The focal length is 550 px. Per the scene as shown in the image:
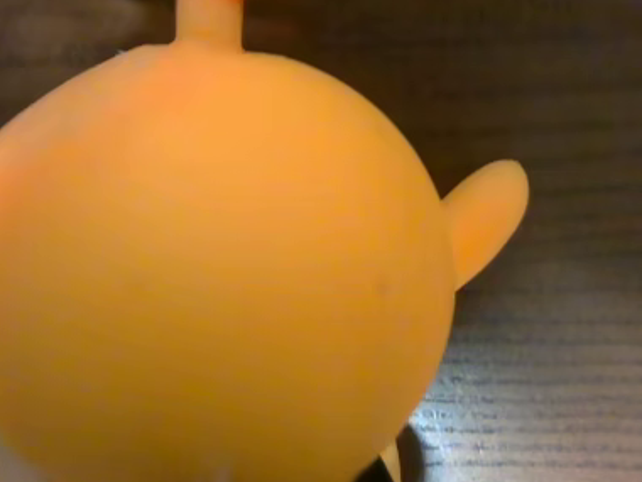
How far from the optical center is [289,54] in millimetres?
82

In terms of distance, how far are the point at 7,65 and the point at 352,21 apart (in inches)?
2.13

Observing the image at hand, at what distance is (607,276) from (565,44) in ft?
0.123

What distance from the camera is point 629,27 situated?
78 mm

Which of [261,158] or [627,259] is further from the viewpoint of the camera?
[627,259]

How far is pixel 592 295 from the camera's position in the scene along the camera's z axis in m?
0.092

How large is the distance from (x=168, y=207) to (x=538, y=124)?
5.6 cm

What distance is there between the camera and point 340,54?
82mm

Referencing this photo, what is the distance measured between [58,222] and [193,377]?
0.024 metres

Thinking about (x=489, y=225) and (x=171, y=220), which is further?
(x=489, y=225)

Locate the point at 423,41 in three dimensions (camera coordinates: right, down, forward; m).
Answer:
(0.015, -0.029, 0.081)

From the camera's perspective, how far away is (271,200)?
6.4 cm

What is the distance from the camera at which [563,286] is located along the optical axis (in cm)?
9.1

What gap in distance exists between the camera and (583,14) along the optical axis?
78 mm

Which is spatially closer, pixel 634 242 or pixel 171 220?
pixel 171 220

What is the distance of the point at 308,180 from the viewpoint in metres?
0.066

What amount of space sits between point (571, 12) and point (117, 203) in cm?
6.7

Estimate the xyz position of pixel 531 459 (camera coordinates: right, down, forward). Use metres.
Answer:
(0.040, 0.041, 0.103)

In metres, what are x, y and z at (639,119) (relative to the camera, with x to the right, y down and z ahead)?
(0.047, -0.018, 0.082)

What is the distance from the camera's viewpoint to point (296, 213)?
0.065 meters
